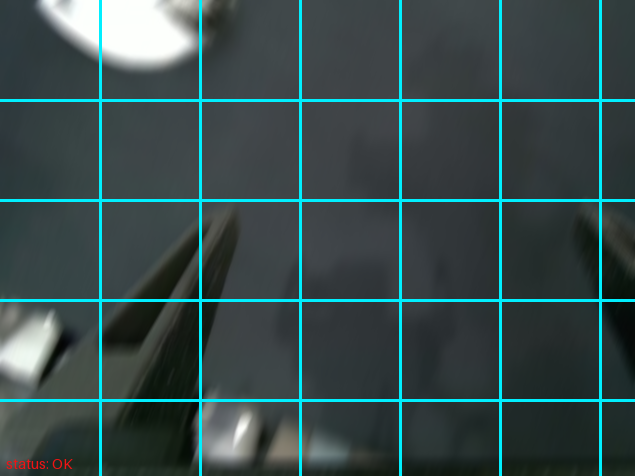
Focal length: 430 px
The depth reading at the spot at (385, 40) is 31.9 cm.
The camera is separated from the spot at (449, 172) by 31.6 cm.
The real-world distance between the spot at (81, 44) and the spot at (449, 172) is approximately 29.2 cm.
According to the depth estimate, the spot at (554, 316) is 31.0 cm from the camera.
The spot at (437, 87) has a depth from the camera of 31.6 cm.
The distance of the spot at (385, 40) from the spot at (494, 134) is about 10.8 cm.
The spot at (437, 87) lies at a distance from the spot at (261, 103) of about 13.3 cm.
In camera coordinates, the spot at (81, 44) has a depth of 34.1 cm.
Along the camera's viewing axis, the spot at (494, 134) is 31.2 cm out.
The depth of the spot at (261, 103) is 32.9 cm.
